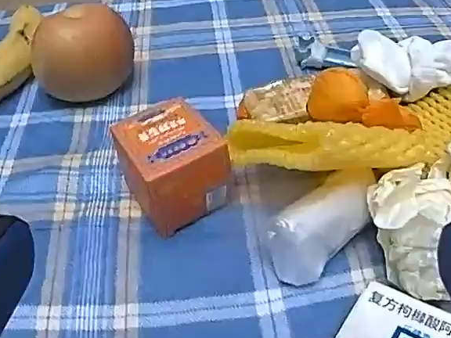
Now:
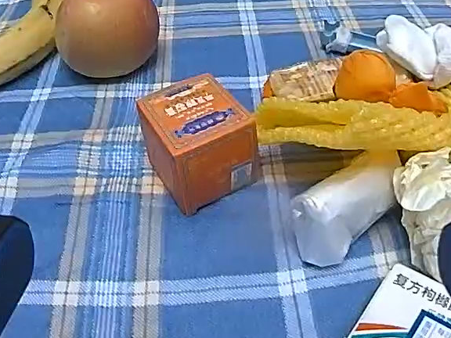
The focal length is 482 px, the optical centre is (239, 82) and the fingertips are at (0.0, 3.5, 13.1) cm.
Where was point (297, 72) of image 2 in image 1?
[271, 90]
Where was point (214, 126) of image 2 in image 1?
[187, 150]
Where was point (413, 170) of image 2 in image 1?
[386, 188]
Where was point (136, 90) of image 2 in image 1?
[113, 113]
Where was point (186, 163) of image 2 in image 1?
[160, 188]
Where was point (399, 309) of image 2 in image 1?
[375, 326]
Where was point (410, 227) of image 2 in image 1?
[386, 243]
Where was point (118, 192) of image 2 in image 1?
[97, 216]
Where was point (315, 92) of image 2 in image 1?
[290, 110]
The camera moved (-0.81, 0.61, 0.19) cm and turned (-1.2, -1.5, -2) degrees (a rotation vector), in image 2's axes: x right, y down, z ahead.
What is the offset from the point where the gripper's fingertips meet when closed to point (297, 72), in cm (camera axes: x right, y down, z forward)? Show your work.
In image 1: (271, 90)
Lens distortion: small
With the camera's turn undone = (271, 90) rotated by (1.2, 1.5, 2) degrees = (284, 81)
Parallax in x = 284 − 297 = -13 px
Pixels from centre = 284 − 239 = 45 px
Depth = (focal length × move right − pixels from centre × move ahead) / parallax = (482 × (-0.81) − 45 × 0.19) / (-13) = (-390.42 − 8.55) / (-13) = -398.97 / (-13) = 30.7 cm
Right of the camera = (x − centre x) × depth / focal length = (297 − 239) × 30.7 / 482 = 3.7 cm
Down from the camera = (y − centre y) × depth / focal length = (72 − 82) × 30.7 / 482 = -0.6 cm
Offset = (right, down, depth) − fingertips = (3.7, -0.6, 30.7) − (0.0, 3.5, 13.1) = (3.7, -4.1, 17.6) cm
Would closing now pinch that exact spot? no
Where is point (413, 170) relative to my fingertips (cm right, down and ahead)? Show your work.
In image 1: (386, 188)
Lens distortion: too large to triangulate
Estimated depth ≈ 20.4 cm
Right of the camera ≈ 7.8 cm
Down from the camera ≈ 4.0 cm
Offset = (right, down, depth) − fingertips = (7.8, 4.0, 20.4) − (0.0, 3.5, 13.1) = (7.8, 0.5, 7.3) cm
Would closing now pinch that exact spot? no
